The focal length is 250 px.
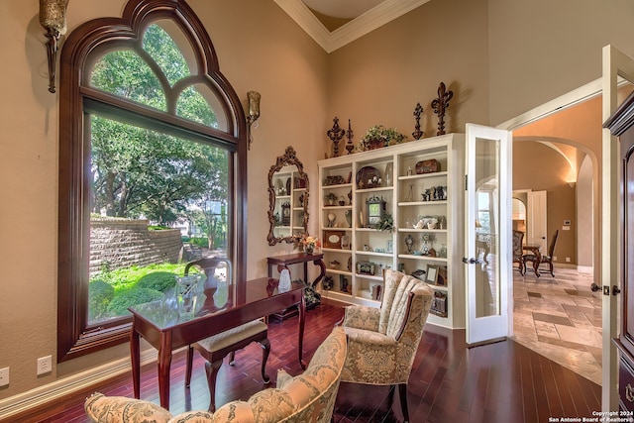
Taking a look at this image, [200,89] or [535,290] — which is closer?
[200,89]

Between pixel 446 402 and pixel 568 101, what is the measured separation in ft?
9.20

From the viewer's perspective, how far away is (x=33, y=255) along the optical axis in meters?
1.83

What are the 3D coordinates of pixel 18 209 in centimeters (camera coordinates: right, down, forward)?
(-211, -1, 177)

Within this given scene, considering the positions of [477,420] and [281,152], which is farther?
[281,152]

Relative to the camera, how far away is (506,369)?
237 centimetres

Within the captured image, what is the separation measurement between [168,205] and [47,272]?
1.07 m

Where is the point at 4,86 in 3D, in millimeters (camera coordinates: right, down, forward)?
(-2167, -866, 1740)

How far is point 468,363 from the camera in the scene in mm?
2451

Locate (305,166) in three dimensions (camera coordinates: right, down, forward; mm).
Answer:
(-195, -763, 4293)

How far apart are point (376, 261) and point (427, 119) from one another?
234 cm

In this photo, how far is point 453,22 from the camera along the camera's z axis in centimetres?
354

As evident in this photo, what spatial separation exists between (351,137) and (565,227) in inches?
295

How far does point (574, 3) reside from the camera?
6.98 feet

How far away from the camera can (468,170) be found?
9.62 ft

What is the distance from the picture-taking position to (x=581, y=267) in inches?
272

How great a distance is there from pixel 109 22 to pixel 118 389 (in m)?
3.09

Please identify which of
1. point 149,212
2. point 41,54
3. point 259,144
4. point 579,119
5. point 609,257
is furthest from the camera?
point 579,119

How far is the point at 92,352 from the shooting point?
82.2 inches

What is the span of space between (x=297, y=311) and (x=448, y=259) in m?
2.15

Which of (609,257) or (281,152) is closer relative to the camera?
(609,257)

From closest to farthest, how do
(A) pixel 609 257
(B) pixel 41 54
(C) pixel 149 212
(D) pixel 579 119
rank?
1. (A) pixel 609 257
2. (B) pixel 41 54
3. (C) pixel 149 212
4. (D) pixel 579 119

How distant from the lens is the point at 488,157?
3.12m
